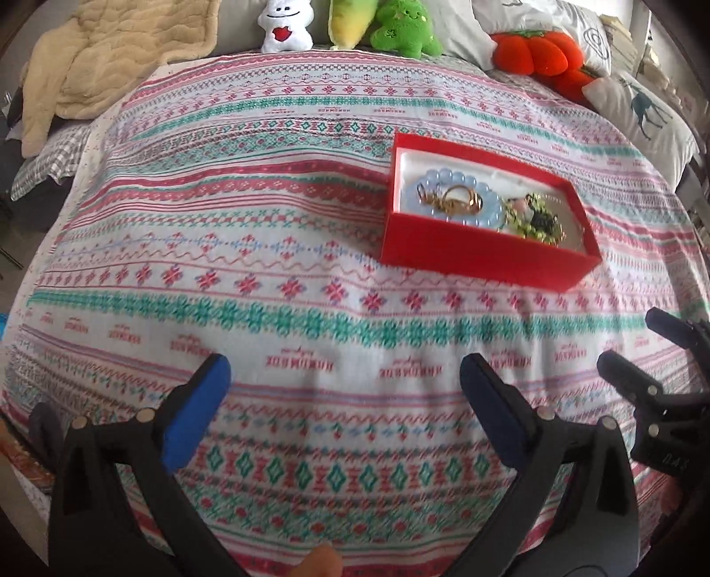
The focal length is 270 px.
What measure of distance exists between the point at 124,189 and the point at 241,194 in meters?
0.160

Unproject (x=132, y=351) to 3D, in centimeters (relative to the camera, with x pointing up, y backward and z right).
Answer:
(-5.2, -15.0, -15.4)

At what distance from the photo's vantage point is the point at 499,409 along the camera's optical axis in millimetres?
71

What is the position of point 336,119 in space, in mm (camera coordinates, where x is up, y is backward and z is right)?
(178, -266, -7)

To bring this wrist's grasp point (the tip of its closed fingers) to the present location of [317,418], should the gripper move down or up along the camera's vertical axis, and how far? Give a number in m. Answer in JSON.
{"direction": "down", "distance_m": 0.044}

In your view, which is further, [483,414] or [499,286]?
[499,286]

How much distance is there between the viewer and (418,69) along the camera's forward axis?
316 millimetres

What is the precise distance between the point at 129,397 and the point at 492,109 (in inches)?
20.89

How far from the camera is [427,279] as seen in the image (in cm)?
19.3

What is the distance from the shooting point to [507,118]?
0.304 meters

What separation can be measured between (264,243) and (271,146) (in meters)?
0.119

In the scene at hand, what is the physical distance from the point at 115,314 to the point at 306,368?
0.157 meters

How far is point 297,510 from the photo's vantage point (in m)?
0.106

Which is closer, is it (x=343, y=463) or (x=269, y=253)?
(x=343, y=463)

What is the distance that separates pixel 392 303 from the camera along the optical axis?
18.1cm

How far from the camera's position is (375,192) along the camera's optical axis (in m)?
0.235

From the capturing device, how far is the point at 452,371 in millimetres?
159

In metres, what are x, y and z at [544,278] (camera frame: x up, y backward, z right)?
(0.001, -0.174, 0.160)

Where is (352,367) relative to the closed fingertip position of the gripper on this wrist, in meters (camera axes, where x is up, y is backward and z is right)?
(-0.017, -0.025, 0.005)

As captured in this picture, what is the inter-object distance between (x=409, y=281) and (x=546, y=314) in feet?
0.395

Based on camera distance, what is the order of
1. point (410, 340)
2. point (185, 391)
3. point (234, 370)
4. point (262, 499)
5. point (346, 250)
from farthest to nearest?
point (346, 250), point (410, 340), point (234, 370), point (262, 499), point (185, 391)

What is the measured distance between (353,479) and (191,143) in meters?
0.347

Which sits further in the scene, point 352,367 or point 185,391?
point 352,367

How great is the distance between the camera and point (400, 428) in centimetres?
14.0

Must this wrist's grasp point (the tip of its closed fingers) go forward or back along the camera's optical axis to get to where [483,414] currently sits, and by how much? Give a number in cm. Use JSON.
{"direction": "back", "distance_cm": 4.9}

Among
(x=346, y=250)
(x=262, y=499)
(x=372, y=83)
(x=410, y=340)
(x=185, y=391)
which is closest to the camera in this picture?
(x=185, y=391)

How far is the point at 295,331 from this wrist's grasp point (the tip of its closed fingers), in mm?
40
